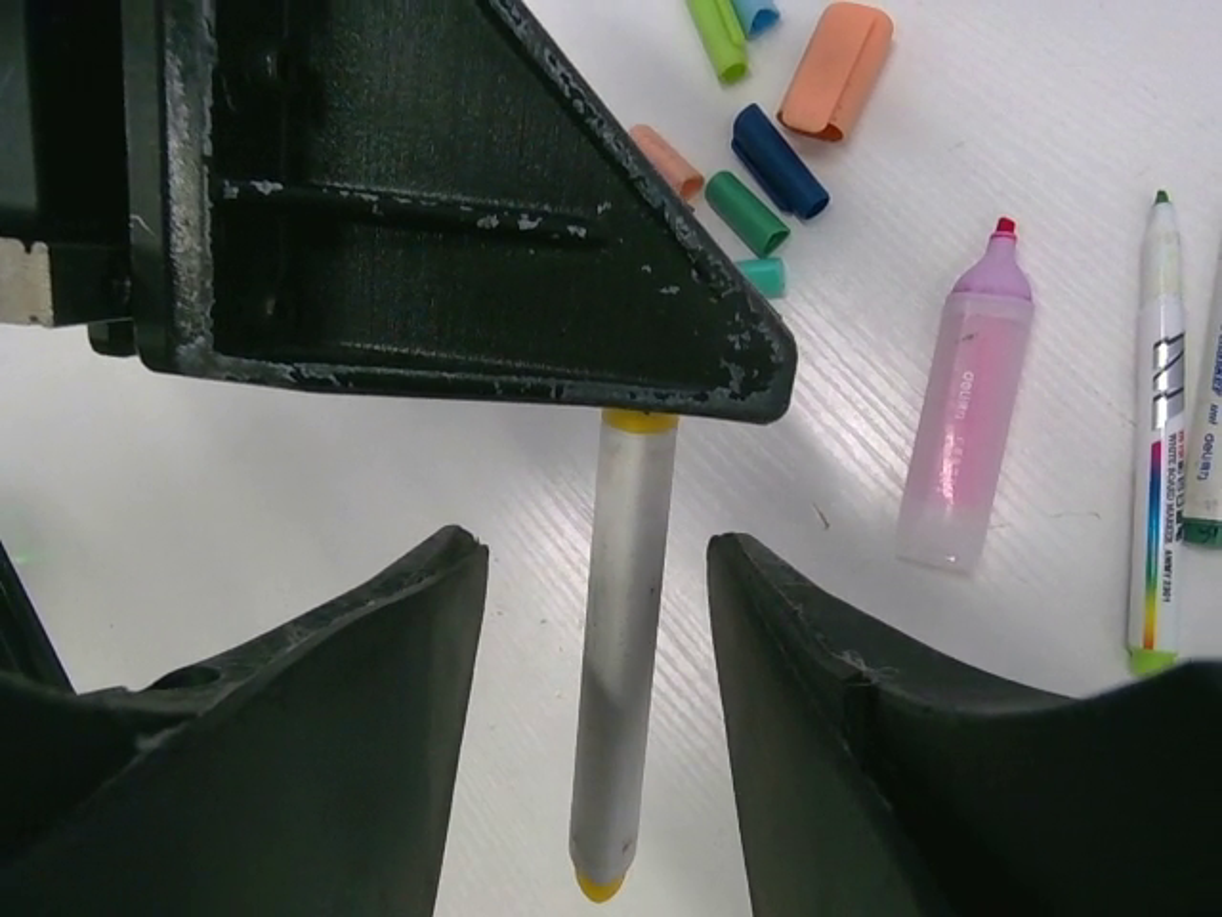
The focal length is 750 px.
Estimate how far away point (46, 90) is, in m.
0.082
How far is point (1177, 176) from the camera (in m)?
0.208
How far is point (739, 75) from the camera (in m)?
0.256
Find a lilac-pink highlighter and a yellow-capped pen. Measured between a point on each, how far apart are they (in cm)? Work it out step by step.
Lilac-pink highlighter: pixel (986, 314), depth: about 21.0 cm
Yellow-capped pen: pixel (638, 440), depth: about 11.7 cm
Offset across the image: about 10.8 cm
Depth offset = 21.0 - 11.7 = 9.3 cm
Distance = sqrt(offset across the image^2 + depth offset^2) = sqrt(10.8^2 + 9.3^2) = 14.3 cm
